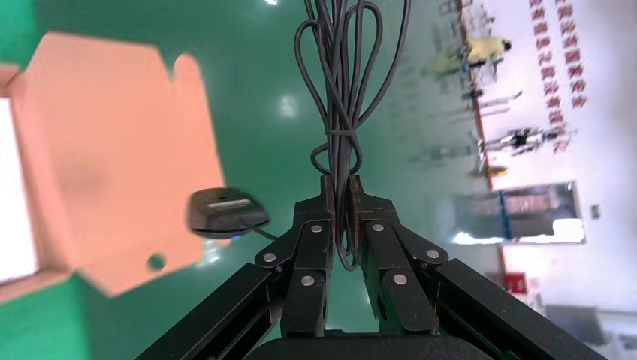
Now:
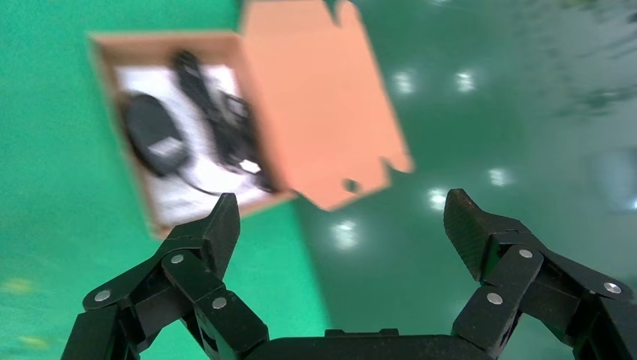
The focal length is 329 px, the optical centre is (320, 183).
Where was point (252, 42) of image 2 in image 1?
[34, 78]
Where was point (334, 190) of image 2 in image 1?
[135, 266]
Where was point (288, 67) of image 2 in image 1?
[88, 115]
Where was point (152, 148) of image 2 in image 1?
out of view
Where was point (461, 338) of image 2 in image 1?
on the gripper
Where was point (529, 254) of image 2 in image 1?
on the gripper
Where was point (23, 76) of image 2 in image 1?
out of view
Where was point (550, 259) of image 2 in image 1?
on the gripper
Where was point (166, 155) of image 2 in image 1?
out of view
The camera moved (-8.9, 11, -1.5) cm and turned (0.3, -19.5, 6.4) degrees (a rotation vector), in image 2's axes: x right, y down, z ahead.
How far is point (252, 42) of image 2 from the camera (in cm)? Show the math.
Same point in image 1: (34, 78)
Lens distortion: small
Without the rotation = (34, 78) rotated by (-0.3, 19.5, -6.4) degrees = (183, 121)
Parallax in y = 121 - 42 = 79 px
Pixels from centre = 121 - 183 = -62 px
Depth = (focal length · move down - pixels from centre · move ahead) / parallax = (329 · 11 - (-62) · (-1.5)) / 79 = (3619 - 93) / 79 = 3526 / 79 = 44.6 cm
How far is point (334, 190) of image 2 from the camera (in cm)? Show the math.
Same point in image 1: (135, 266)
Lens distortion: small
Without the rotation = (135, 266) rotated by (-0.3, 19.5, -6.4) degrees = (271, 271)
Parallax in y = 271 - 190 = 81 px
Pixels from centre = 271 - 183 = 88 px
Depth = (focal length · move down - pixels from centre · move ahead) / parallax = (329 · 11 - 88 · (-1.5)) / 81 = (3619 - (-132)) / 81 = 3751 / 81 = 46.3 cm
